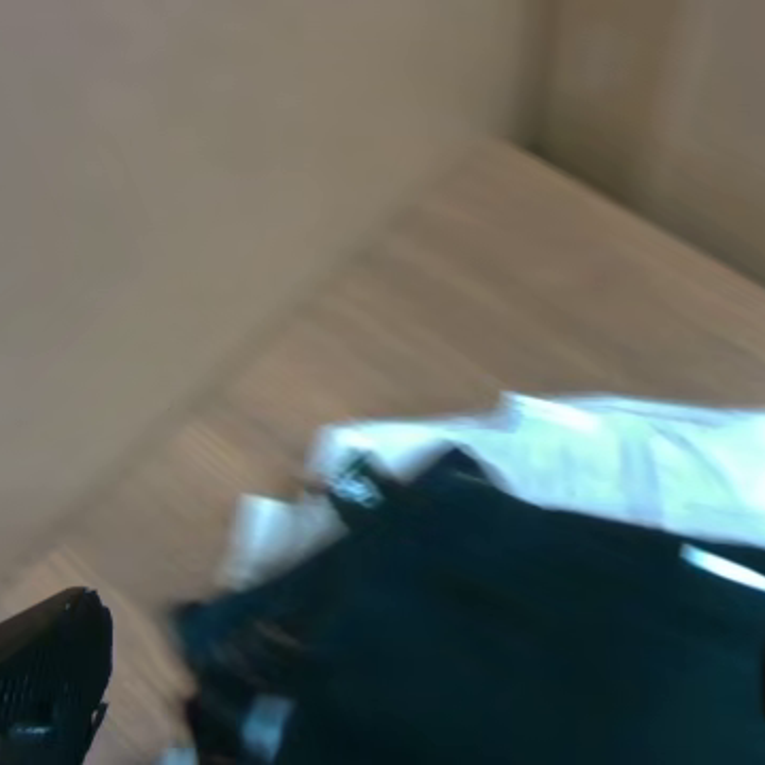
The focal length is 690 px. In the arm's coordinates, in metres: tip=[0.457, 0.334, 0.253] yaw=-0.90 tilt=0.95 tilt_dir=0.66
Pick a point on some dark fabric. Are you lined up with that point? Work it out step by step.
Dark fabric: pixel (504, 630)
Where the gripper would land if lowered straight down: (428, 706)
Offset right in the image ≈ 0.027 m
Offset up in the image ≈ 0.026 m
Image right, in the arm's axes = (cos(yaw), sin(yaw)) = (cos(-0.90), sin(-0.90)) = (0.622, -0.783)
Image up, in the arm's axes = (-sin(yaw), cos(yaw)) = (0.783, 0.622)
Move = offset right * image right + offset up * image up = 0.027 * (0.622, -0.783) + 0.026 * (0.783, 0.622) = (0.037, -0.005) m
Target = tip + move = (0.457, 0.334) + (0.037, -0.005) = (0.494, 0.329) m
Distance to move = sqrt(0.037^2 + (-0.005)^2) = 0.037 m
Lined up (within 0.02 m)? 0.037 >= 0.02, so no
